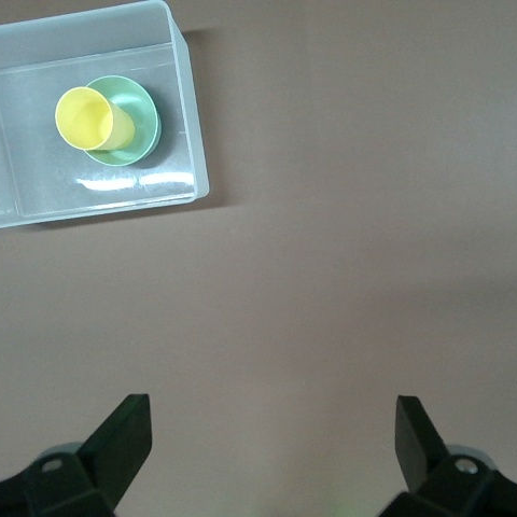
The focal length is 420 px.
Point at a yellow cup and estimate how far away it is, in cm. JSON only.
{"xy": [92, 123], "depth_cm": 58.1}
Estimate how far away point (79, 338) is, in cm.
65.6
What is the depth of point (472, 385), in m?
0.641
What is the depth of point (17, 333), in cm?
65.9
